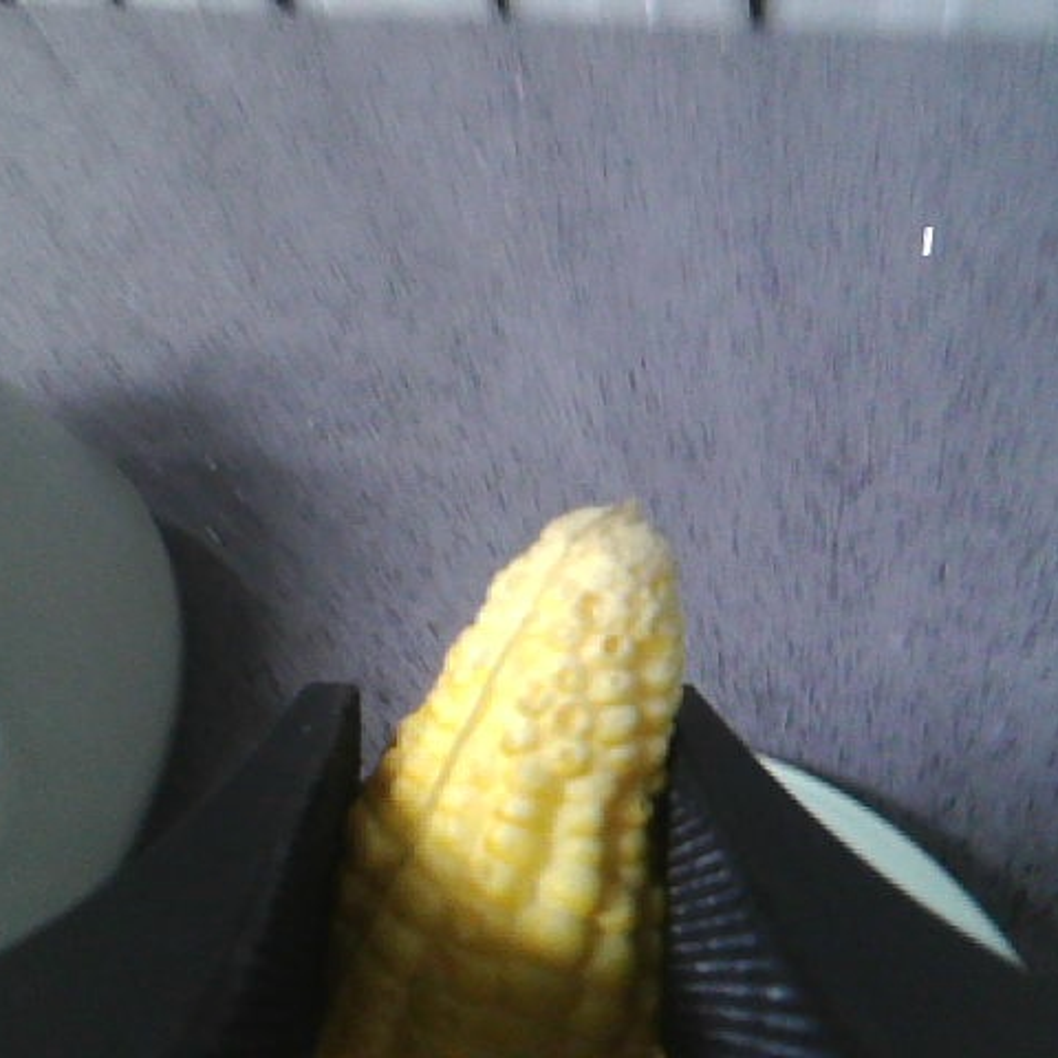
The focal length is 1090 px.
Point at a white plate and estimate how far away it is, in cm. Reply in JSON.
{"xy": [860, 821], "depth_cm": 26.6}
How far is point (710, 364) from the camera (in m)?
0.373
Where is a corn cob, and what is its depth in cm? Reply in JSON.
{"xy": [497, 926], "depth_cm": 9.0}
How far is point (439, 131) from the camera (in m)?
0.471
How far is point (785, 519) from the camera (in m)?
0.335
